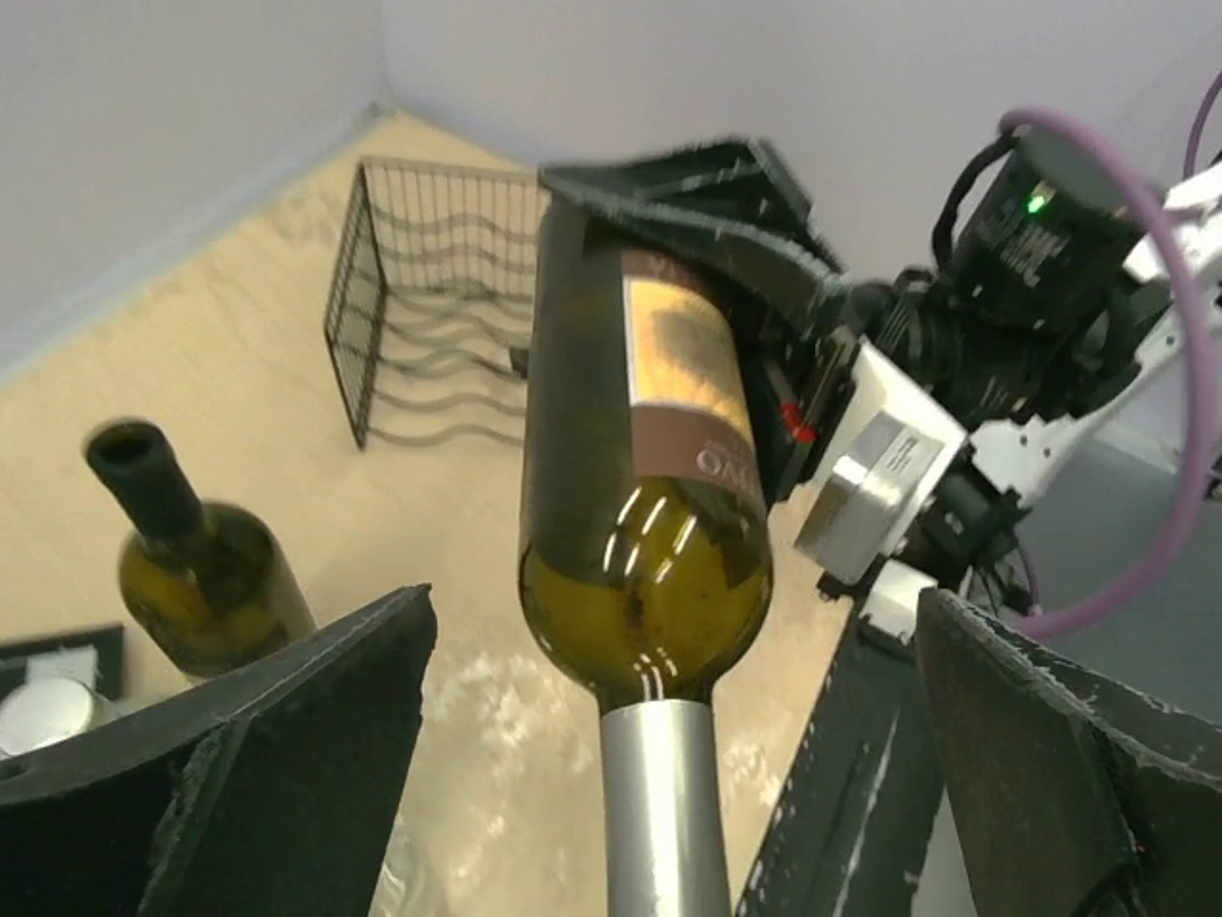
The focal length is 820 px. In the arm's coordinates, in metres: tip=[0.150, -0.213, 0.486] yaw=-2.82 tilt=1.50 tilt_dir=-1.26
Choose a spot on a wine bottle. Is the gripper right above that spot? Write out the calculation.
Wine bottle: pixel (646, 545)
Where the gripper would land: (636, 718)
Error right in the picture ≈ -0.001 m
Error up in the picture ≈ 0.040 m
Picture right, in the arm's axes = (cos(yaw), sin(yaw)) = (cos(-2.82), sin(-2.82)) = (-0.949, -0.316)
Picture up, in the arm's axes = (-sin(yaw), cos(yaw)) = (0.316, -0.949)
Move = error right × picture right + error up × picture up = -0.001 × (-0.949, -0.316) + 0.040 × (0.316, -0.949) = (0.014, -0.038) m
Target = tip + move = (0.150, -0.213) + (0.014, -0.038) = (0.164, -0.251) m
Length of the move = √(0.014² + (-0.038)²) = 0.040 m
Lined up (within 0.02 m)? 0.040 ≥ 0.02, so no
